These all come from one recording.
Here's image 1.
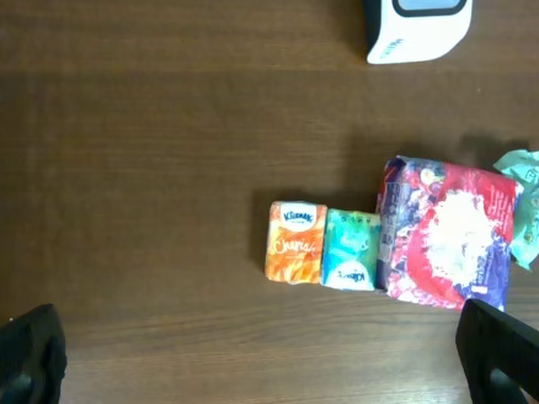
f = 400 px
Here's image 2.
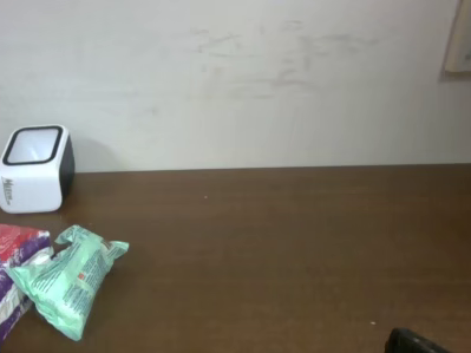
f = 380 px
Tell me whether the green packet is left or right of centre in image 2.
left
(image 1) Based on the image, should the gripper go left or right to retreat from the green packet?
left
